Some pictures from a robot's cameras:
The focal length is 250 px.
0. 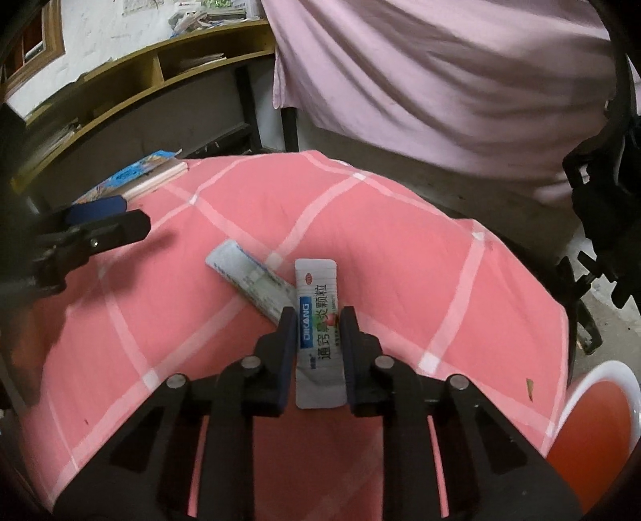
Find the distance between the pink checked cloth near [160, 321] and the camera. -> I'd estimate 11.5 cm.
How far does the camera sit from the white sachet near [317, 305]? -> Close to 12.1 cm.
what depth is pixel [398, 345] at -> It's 10.7 cm away.
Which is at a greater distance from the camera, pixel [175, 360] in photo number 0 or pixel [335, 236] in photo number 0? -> The farther one is pixel [335, 236] in photo number 0.
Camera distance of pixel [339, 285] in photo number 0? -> Roughly 12.9 cm.
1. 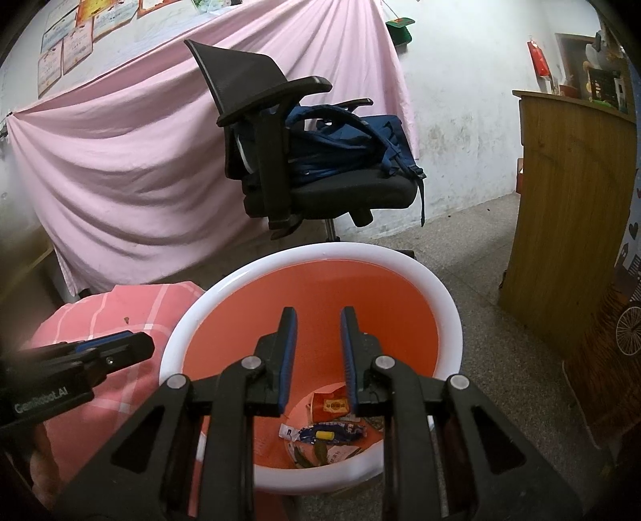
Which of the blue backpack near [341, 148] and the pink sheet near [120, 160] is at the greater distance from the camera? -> The more distant is the pink sheet.
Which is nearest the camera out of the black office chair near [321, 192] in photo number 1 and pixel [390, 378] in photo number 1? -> Pretty sure it's pixel [390, 378] in photo number 1.
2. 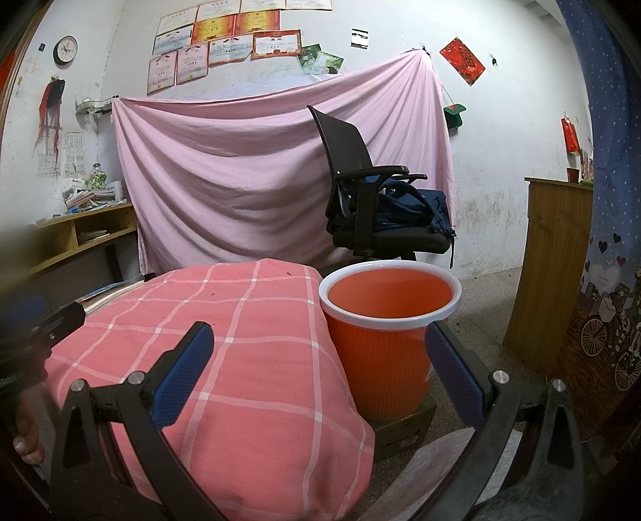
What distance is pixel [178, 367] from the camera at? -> Looks like 7.3 cm.
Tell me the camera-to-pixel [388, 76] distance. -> It's 105.8 cm away.
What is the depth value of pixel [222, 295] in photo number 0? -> Its depth is about 12.9 cm.
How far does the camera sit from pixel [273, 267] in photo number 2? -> I'd say 50.9 cm.
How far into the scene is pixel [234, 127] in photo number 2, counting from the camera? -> Maybe 103.2 cm.
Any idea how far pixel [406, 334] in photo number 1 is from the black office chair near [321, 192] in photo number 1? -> Straight line: 32.2 cm.
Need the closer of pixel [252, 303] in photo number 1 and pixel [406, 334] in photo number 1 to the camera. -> Closer: pixel [406, 334] in photo number 1
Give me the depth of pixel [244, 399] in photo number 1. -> Its depth is about 6.2 cm.
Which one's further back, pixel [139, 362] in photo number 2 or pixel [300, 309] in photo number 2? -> It would be pixel [300, 309] in photo number 2.
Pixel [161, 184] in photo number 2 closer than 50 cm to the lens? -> no
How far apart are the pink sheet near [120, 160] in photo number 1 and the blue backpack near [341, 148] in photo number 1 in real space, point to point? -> I'd say 83.4 cm.
